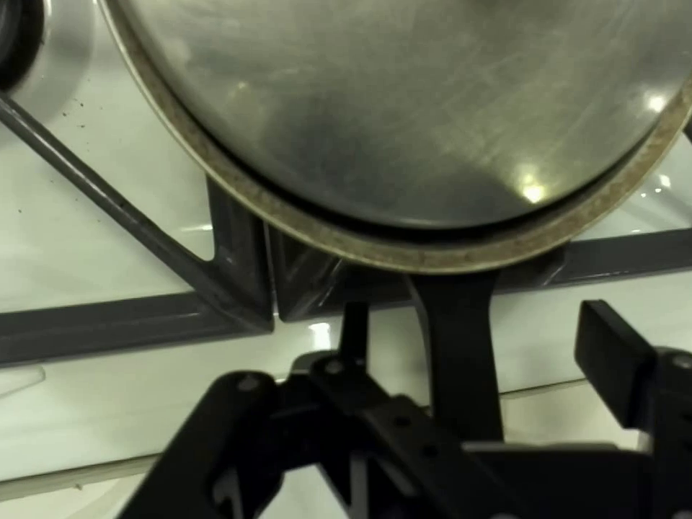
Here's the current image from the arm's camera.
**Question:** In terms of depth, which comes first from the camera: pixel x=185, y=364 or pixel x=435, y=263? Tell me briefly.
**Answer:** It's pixel x=435, y=263.

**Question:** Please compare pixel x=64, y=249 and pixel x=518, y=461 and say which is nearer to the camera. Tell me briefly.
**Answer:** pixel x=518, y=461

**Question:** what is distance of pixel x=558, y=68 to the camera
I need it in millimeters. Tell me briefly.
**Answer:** I'd say 117 mm.

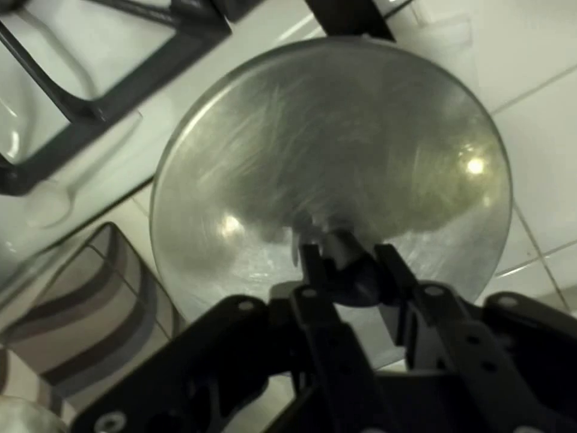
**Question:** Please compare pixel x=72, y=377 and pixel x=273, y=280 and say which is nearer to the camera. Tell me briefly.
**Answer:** pixel x=273, y=280

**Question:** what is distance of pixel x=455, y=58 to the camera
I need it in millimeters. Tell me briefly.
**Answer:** I'd say 257 mm.

